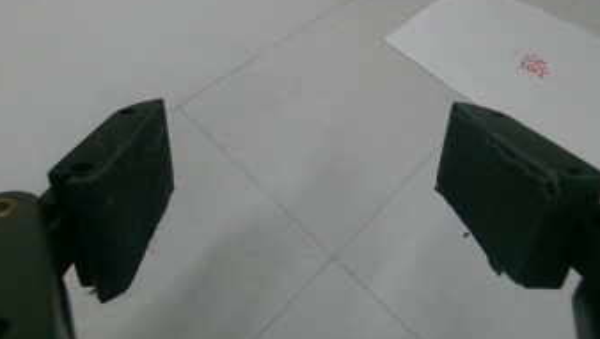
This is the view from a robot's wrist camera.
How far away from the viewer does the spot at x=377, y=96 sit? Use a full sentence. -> The spot at x=377, y=96 appears at a camera distance of 18.3 cm.
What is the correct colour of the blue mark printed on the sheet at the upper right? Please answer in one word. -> Red
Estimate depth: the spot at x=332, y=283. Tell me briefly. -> The spot at x=332, y=283 sits 13.6 cm from the camera.
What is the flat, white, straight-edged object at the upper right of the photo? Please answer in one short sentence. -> It is a sheet of paper.
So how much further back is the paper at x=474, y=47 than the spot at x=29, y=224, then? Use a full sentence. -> Seen from the camera, the paper at x=474, y=47 lies further off than the spot at x=29, y=224 by about 14.4 cm.
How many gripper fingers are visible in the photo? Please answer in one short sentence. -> There are two gripper fingers visible.
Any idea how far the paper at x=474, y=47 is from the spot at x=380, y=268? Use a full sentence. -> The direct distance between the paper at x=474, y=47 and the spot at x=380, y=268 works out to 13.9 cm.
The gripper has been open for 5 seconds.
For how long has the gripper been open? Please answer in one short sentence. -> The gripper has been open for 5 seconds.
